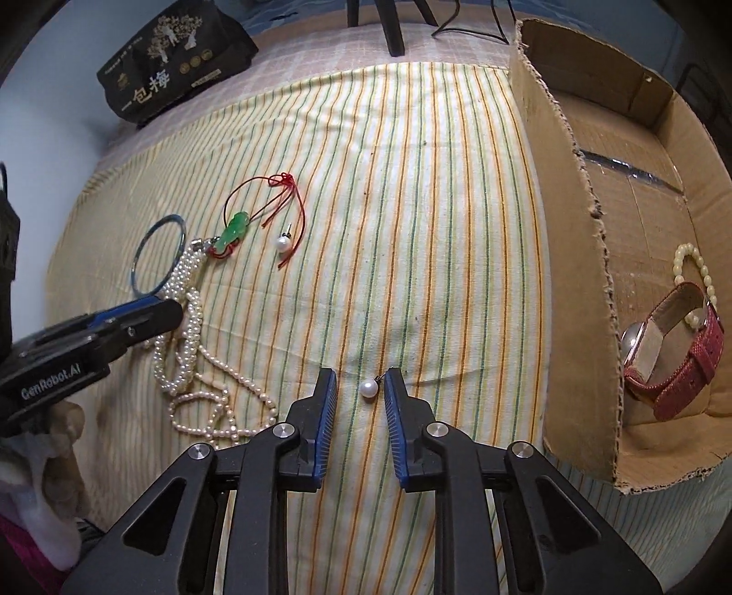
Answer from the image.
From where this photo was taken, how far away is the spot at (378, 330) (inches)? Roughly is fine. Roughly 5 inches.
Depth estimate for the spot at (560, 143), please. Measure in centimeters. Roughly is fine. Roughly 7 centimeters.
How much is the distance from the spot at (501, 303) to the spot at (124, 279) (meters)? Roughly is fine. Roughly 0.28 meters.
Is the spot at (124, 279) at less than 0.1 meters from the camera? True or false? False.
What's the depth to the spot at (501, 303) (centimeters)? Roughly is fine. Roughly 12 centimeters.
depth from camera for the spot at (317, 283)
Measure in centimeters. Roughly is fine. Roughly 14 centimeters.
